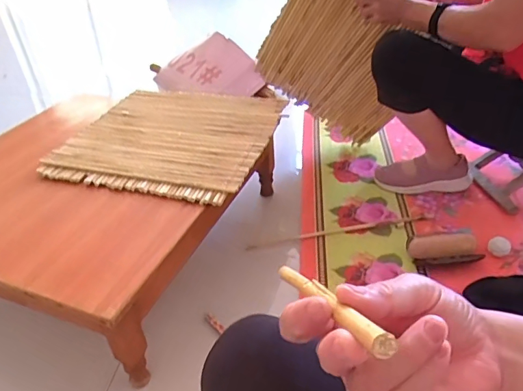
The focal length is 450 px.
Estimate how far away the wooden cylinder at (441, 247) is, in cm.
102.9
